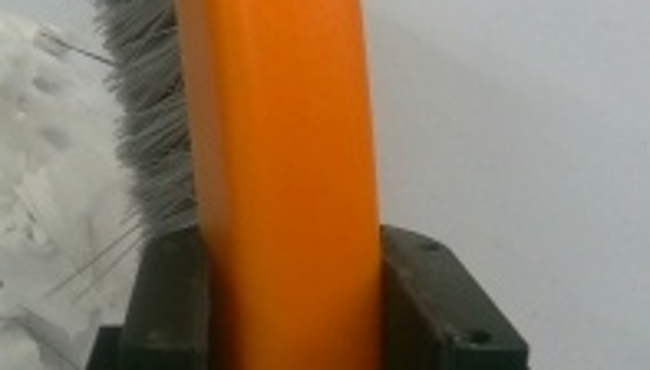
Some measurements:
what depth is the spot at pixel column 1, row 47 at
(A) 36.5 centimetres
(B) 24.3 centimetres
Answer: B
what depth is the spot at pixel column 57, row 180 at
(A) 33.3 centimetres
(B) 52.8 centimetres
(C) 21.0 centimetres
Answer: C
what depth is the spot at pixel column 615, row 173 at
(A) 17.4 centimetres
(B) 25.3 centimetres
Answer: B
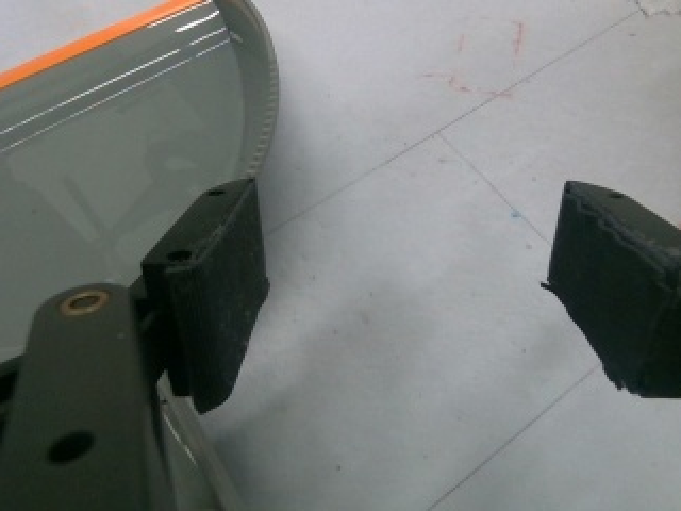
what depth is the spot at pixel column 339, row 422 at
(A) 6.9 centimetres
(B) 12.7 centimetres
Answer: B
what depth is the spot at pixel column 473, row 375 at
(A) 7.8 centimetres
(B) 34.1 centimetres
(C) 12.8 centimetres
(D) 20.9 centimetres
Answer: C
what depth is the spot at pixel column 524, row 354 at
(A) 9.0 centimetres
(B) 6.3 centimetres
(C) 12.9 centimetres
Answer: C
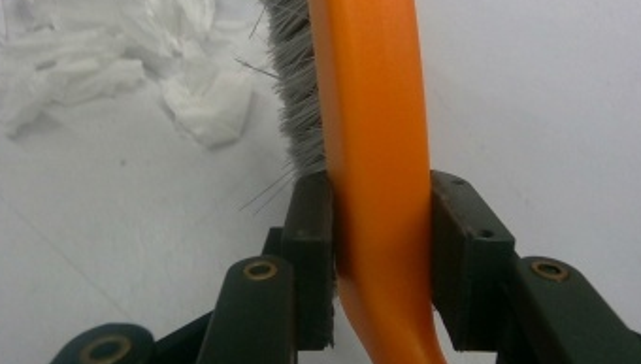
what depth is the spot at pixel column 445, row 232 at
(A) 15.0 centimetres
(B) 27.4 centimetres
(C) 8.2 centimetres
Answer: C
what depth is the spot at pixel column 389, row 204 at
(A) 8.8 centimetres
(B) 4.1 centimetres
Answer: A
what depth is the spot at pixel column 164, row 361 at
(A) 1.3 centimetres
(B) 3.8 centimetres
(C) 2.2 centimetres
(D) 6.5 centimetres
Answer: D
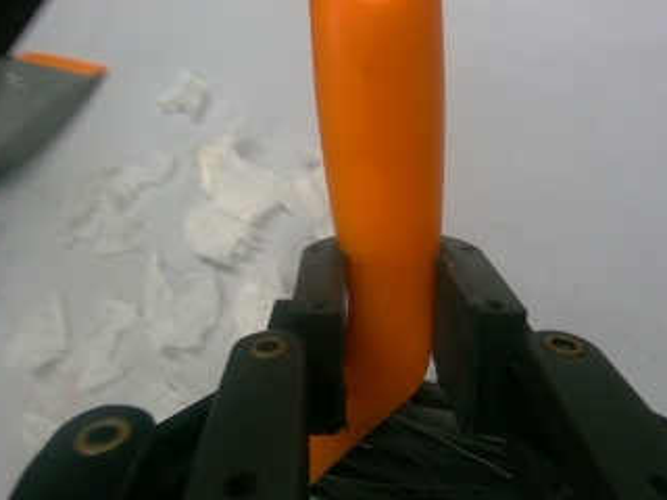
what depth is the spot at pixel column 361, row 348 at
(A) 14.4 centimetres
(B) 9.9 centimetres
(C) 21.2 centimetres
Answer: B
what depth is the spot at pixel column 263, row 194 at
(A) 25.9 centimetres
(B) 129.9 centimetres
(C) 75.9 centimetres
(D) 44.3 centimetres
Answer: A
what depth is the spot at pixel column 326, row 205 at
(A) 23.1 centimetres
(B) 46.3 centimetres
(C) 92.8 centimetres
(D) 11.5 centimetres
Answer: A
